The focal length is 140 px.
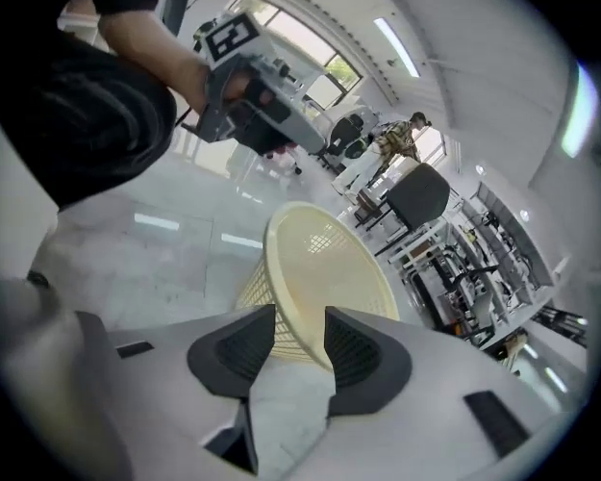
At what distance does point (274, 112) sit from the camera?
113 millimetres

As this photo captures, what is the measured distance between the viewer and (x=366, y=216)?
130.9cm

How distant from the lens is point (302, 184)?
120.9cm

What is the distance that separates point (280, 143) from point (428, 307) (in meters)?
2.82

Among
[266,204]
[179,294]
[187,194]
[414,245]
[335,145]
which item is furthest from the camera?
[335,145]

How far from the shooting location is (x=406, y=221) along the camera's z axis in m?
1.03

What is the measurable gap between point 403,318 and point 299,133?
129.2 centimetres

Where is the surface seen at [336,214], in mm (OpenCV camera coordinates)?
(323, -240, 1283)

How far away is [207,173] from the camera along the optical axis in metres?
0.53

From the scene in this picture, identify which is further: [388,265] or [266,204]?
[388,265]

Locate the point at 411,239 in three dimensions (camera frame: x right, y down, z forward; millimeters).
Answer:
(1825, -17, 2062)

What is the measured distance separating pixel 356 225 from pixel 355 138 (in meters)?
2.21

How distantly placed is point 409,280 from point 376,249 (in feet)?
2.86

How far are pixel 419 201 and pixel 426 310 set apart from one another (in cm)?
165.6

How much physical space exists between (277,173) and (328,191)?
31.77 inches

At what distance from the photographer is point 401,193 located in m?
1.01

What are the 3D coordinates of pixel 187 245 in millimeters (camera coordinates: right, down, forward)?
(-291, 15, 321)

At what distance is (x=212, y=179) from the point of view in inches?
20.77

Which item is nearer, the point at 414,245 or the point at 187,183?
the point at 187,183

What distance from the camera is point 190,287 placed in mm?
273

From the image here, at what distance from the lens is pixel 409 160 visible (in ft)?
12.22

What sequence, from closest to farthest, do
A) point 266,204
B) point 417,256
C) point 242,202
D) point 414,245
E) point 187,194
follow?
1. point 187,194
2. point 242,202
3. point 266,204
4. point 414,245
5. point 417,256

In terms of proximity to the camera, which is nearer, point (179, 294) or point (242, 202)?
point (179, 294)
